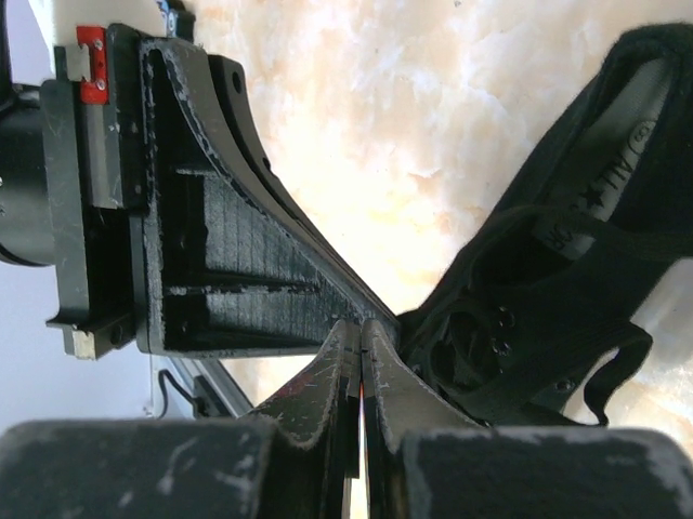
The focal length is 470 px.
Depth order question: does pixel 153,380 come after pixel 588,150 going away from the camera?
Yes.
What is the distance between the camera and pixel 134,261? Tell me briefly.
Close to 153 millimetres.
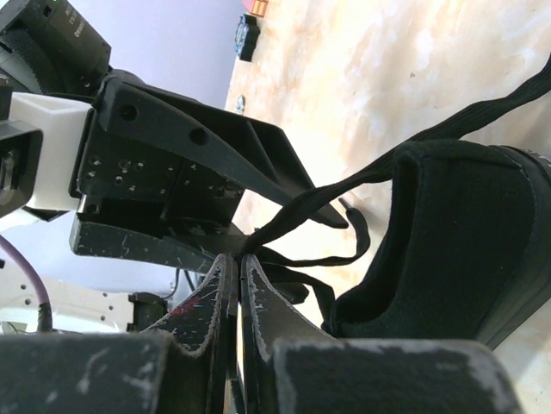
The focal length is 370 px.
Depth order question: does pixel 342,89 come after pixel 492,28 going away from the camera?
Yes.
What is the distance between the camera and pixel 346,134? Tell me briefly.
Close to 310 millimetres.
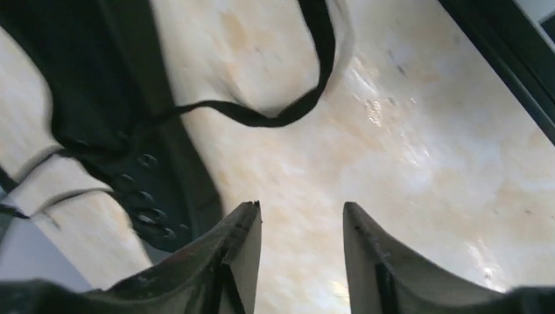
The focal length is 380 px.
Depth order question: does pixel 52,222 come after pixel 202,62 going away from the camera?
Yes.
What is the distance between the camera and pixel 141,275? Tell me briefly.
Close to 80 millimetres.
